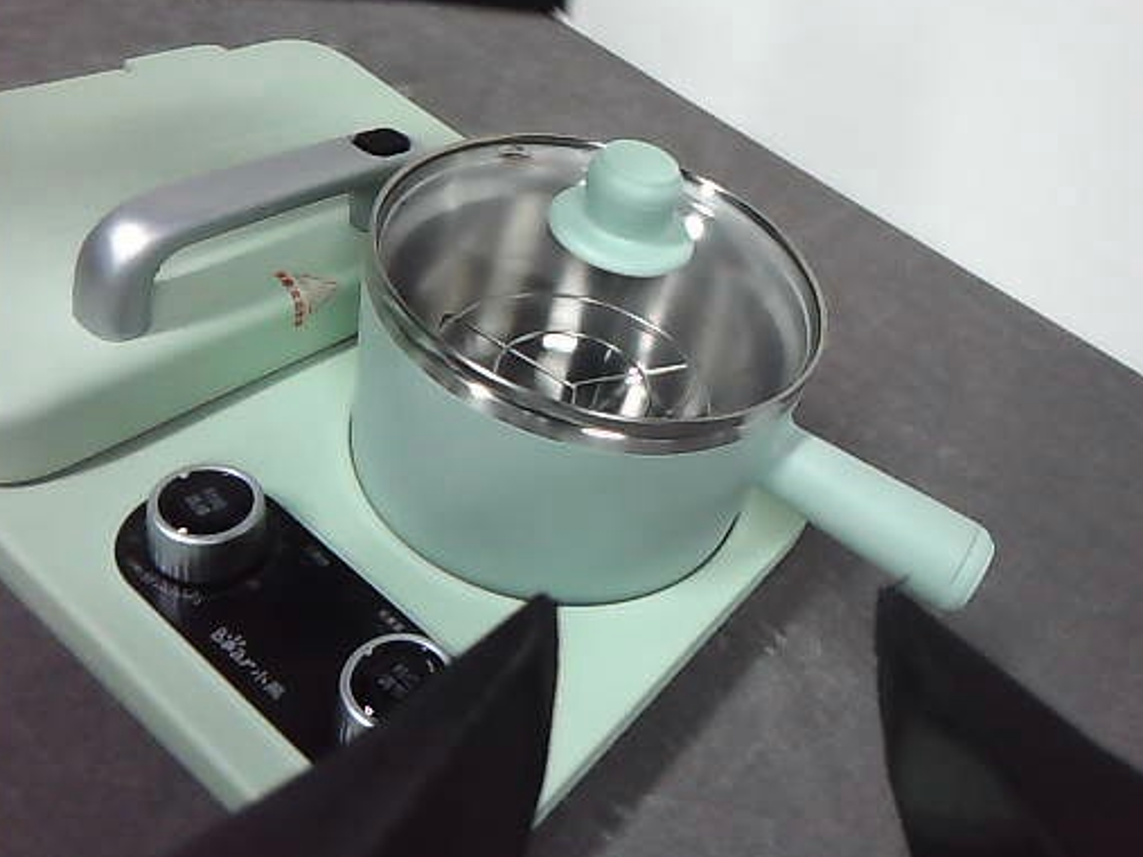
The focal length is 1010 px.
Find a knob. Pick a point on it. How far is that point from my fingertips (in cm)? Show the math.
Where the fingertips would meet: pixel (722, 626), depth ≈ 12.3 cm
Knob: pixel (204, 510), depth ≈ 31.0 cm
Ahead = object depth − fingertip depth = 31.0 − 12.3 = 18.7 cm
Right of the fingertips ≈ -15.6 cm
Down from the fingertips ≈ 0.9 cm
Total distance = √(ahead² + right² + down²) = √(18.7² + (-15.6)² + 0.9²) = 24.4 cm
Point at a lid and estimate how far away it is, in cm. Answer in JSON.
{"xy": [578, 285], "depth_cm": 40.1}
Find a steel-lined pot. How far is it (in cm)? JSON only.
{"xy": [594, 330], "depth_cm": 40.3}
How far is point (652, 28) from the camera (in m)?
0.796
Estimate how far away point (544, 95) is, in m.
0.733
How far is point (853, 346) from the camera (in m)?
0.616
